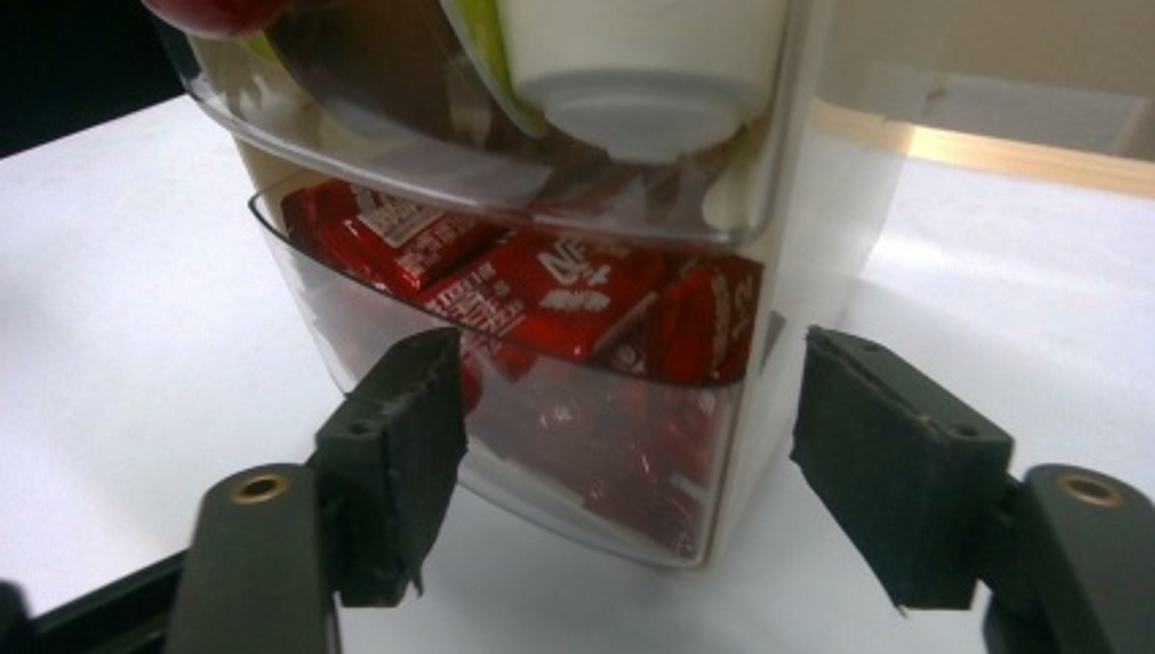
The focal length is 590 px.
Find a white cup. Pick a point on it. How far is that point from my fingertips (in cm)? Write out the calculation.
Where the fingertips would meet: pixel (623, 361), depth ≈ 11.2 cm
White cup: pixel (644, 74), depth ≈ 6.7 cm
Forward = object depth − fingertip depth = 6.7 − 11.2 = -4.5 cm
Right of the fingertips ≈ -0.1 cm
Down from the fingertips ≈ -3.5 cm
Total distance = √(forward² + right² + down²) = √((-4.5)² + (-0.1)² + (-3.5)²) = 5.7 cm
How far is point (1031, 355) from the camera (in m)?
0.20
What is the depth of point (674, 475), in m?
0.12
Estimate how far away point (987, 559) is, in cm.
6.8
